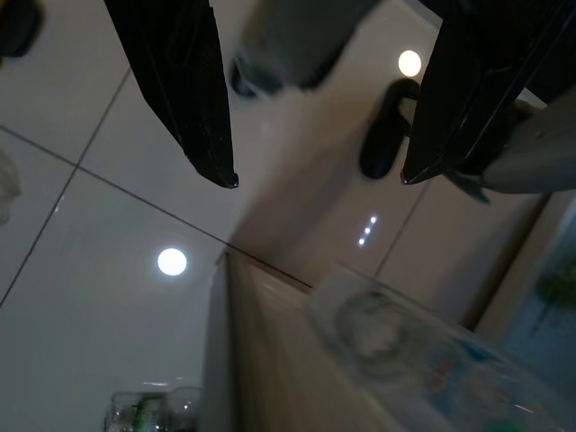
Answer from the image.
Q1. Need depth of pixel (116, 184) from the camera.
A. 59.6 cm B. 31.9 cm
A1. A

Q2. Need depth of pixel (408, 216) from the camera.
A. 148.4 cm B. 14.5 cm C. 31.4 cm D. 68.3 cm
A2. D

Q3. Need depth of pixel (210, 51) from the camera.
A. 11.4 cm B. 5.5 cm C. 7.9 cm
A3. C

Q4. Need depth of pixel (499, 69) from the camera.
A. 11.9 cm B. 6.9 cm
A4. B

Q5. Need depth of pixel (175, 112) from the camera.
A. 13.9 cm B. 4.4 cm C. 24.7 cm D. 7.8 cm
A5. D

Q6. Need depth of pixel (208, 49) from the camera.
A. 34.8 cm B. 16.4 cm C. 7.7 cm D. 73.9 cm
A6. C

